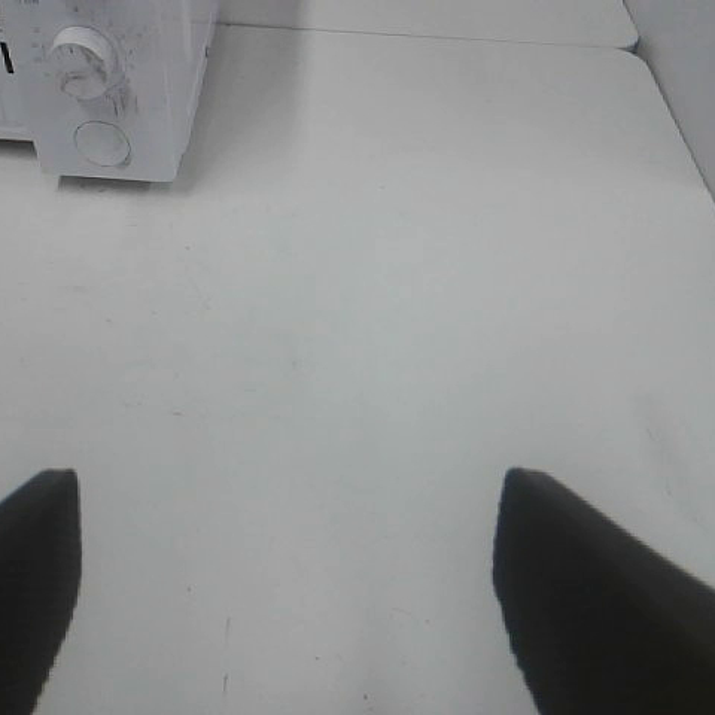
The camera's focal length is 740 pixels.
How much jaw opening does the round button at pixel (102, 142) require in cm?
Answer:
3.6
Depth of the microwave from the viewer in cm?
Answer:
44.0
